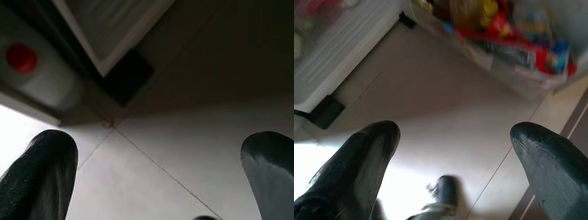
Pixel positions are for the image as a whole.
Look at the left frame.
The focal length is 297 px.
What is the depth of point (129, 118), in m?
0.672
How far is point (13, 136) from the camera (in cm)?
70.2
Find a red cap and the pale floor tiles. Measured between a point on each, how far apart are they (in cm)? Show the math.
Red cap: pixel (25, 64), depth ≈ 46.7 cm
Pale floor tiles: pixel (140, 178), depth ≈ 65.5 cm
Offset across the image ≈ 27.6 cm
Depth offset = 65.5 - 46.7 = 18.8 cm
Total distance = √(offset across the image² + depth offset²) = √(27.6² + 18.8²) = 33.4 cm
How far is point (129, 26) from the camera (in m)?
0.597
